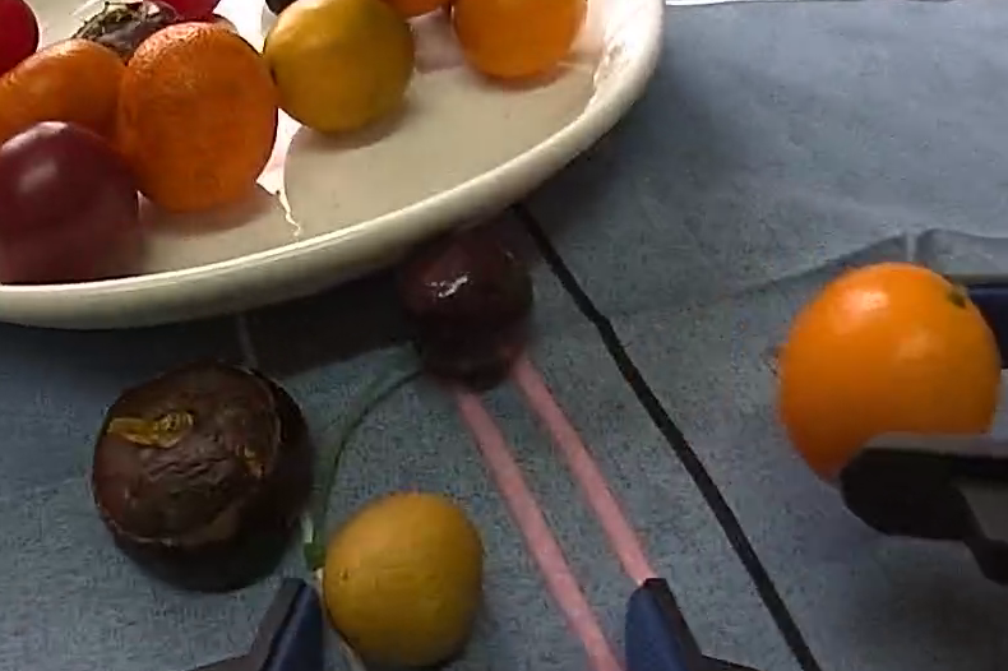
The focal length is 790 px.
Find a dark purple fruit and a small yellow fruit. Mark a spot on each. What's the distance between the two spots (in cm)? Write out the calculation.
Dark purple fruit: at (467, 302), depth: about 14.3 cm
Small yellow fruit: at (403, 579), depth: about 11.2 cm
Difference across the image: about 4.5 cm
Depth difference = 14.3 - 11.2 = 3.1 cm
Distance = sqrt(difference across the image^2 + depth difference^2) = sqrt(4.5^2 + 3.1^2) = 5.5 cm
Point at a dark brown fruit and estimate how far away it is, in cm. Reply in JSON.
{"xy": [203, 458], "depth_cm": 12.1}
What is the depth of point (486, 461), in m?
0.148
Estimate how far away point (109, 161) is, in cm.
14.7
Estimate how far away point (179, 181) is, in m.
0.161
